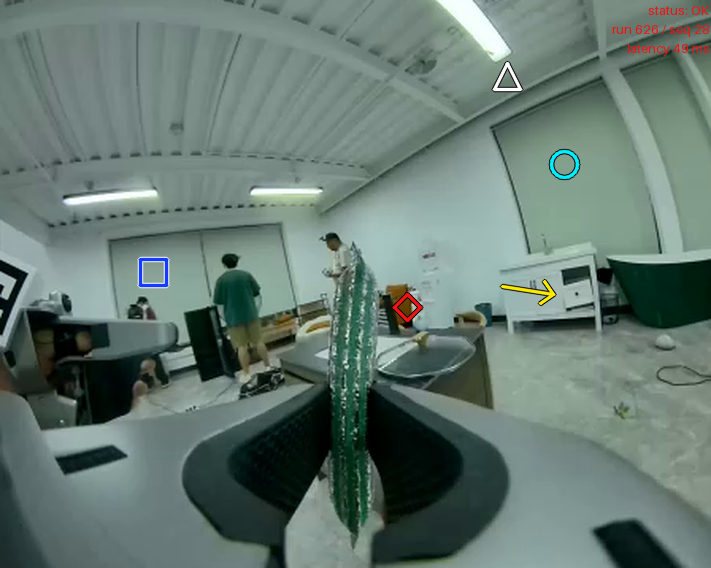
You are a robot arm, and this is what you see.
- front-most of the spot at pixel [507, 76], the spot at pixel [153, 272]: spot at pixel [507, 76]
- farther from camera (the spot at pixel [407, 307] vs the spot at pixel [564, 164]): spot at pixel [407, 307]
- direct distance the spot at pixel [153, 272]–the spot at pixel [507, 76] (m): 6.08
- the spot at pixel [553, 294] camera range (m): 2.06
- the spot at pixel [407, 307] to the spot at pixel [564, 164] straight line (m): 3.00
